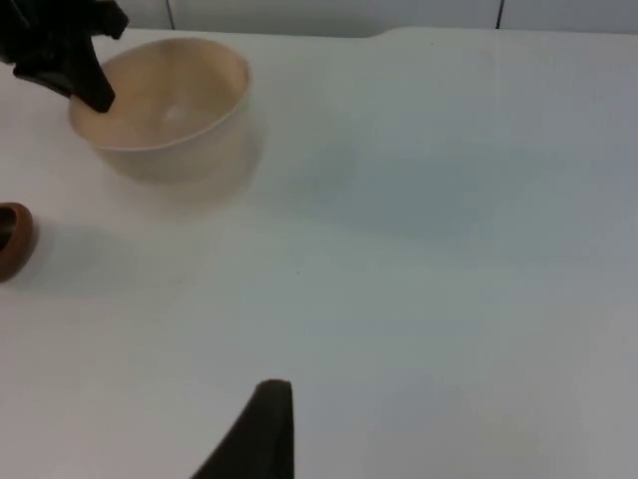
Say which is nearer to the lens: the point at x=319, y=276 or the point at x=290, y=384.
the point at x=290, y=384
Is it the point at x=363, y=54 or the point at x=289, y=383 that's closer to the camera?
the point at x=289, y=383
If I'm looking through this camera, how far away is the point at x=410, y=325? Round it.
approx. 46cm
